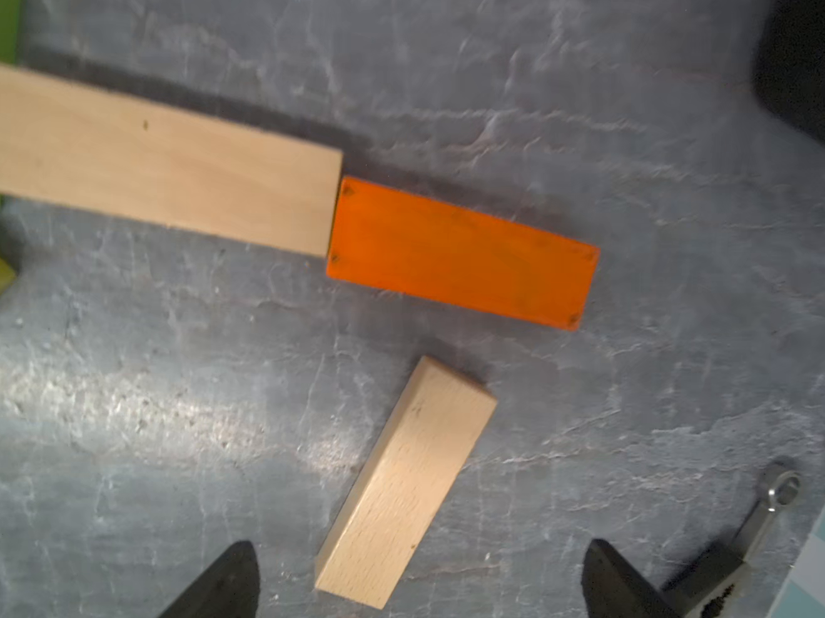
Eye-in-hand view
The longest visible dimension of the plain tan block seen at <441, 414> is 9.1 cm.
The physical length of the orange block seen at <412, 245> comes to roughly 8.9 cm.
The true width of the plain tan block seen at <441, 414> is 3.2 cm.
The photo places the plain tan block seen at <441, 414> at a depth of 14.9 cm.
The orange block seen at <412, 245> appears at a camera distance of 13.4 cm.
